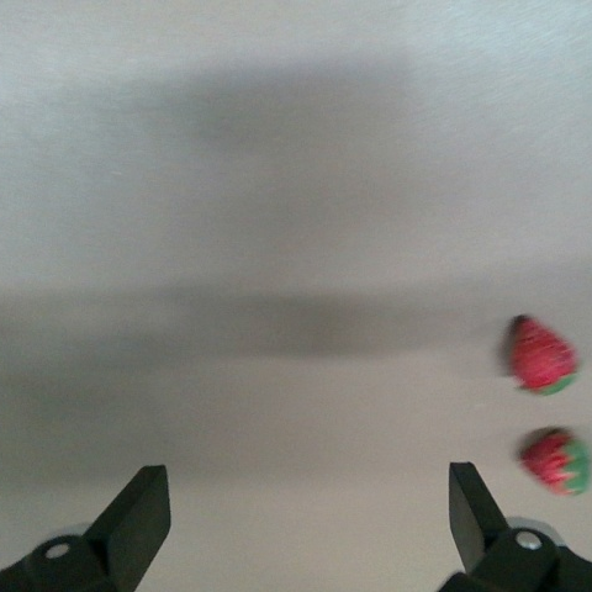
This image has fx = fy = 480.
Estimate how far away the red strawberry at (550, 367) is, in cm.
21.9
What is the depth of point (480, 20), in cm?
18.7
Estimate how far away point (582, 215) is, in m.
0.216
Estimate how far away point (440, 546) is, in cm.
32.2
